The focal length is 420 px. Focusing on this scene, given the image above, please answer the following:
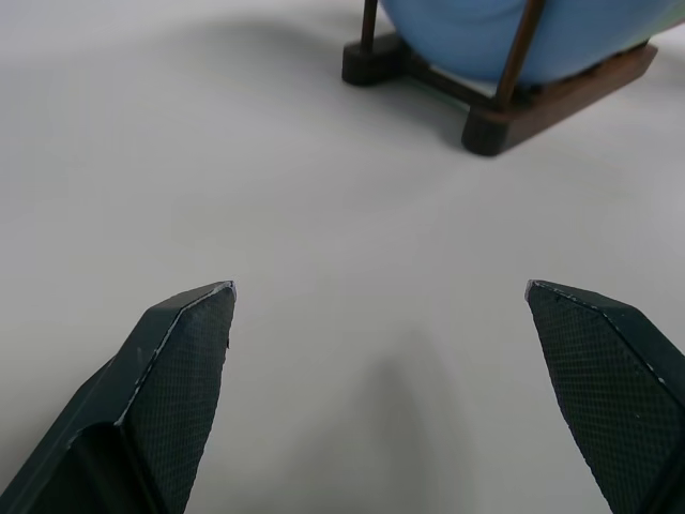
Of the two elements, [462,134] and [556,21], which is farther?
[462,134]

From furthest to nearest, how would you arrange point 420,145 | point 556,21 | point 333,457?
1. point 420,145
2. point 556,21
3. point 333,457

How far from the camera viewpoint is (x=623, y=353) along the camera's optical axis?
68 mm

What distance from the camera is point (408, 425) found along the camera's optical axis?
0.366 feet

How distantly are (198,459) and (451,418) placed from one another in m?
0.067

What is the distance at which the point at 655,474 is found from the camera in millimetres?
60

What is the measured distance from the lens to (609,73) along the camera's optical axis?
0.252 metres

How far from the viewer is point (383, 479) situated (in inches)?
4.03

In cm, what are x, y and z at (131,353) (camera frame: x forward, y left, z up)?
(6.5, 3.3, -1.5)

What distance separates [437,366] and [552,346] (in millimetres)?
38

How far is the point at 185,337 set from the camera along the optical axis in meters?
0.074

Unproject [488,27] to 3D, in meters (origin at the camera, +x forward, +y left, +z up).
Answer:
(0.190, -0.067, 0.106)

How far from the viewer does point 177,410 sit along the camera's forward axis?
0.069 metres

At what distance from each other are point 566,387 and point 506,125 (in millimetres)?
147

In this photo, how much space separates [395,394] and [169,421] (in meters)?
0.067

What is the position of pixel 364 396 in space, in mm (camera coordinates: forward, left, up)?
(116, -6, -38)

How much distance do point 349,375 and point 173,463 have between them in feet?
0.198

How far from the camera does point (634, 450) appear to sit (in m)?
0.065

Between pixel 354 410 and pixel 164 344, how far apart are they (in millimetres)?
63

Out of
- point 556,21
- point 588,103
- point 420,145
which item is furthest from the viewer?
point 588,103

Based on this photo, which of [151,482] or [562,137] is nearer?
[151,482]

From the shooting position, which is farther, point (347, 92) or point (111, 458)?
point (347, 92)

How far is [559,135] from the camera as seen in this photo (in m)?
0.231
